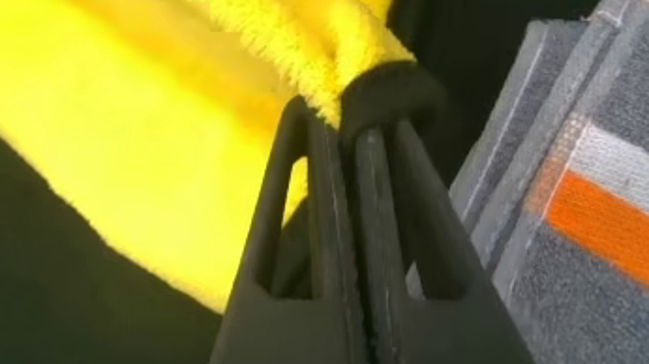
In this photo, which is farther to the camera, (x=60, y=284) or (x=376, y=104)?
(x=60, y=284)

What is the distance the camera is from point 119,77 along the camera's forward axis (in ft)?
0.60

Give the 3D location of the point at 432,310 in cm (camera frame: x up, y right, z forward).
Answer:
(-1.8, 1.5, 8.8)

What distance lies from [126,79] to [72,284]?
0.07 m

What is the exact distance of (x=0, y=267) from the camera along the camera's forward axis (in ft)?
0.65

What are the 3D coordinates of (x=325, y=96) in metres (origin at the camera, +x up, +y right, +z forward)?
(0.018, 0.000, 0.128)

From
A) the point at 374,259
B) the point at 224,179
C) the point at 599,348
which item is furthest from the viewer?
the point at 224,179

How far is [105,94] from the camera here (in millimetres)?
186

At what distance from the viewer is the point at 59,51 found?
7.50 inches

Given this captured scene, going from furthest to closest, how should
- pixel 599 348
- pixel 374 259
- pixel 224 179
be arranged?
pixel 224 179 > pixel 599 348 > pixel 374 259

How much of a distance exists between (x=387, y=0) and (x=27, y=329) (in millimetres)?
164

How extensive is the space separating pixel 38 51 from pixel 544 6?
17.3 cm

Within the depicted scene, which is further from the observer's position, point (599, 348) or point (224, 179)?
point (224, 179)

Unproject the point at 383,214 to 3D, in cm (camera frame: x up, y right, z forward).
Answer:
(-0.5, 1.0, 10.1)

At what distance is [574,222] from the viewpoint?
0.526 feet

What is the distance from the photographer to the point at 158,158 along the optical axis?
0.18 meters

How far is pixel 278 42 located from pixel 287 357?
77 mm

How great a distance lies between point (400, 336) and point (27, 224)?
161 mm

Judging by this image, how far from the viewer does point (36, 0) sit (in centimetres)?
19.1

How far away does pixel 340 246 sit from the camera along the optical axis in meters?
0.10

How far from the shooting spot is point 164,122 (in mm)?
179

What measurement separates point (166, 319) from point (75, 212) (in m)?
0.05

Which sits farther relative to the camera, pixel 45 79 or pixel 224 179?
pixel 45 79
